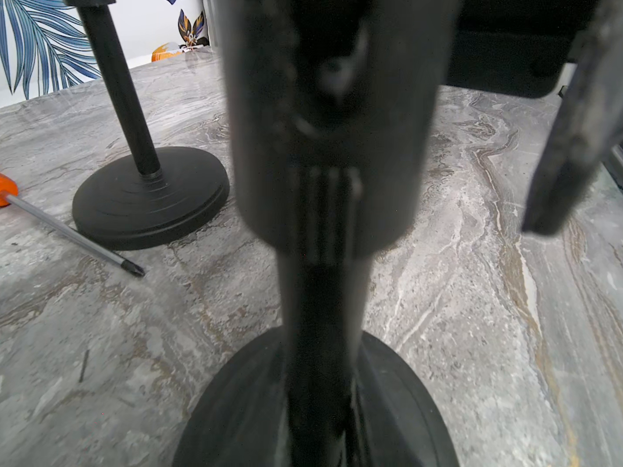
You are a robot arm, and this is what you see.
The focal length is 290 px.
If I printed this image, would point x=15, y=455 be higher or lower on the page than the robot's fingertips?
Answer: Lower
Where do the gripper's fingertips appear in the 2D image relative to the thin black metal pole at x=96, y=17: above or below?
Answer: Below
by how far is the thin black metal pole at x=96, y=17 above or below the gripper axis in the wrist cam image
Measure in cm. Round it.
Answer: Up 10 cm
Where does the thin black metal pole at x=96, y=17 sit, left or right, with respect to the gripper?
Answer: Left
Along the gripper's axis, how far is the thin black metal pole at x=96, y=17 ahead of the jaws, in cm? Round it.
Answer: 13 cm
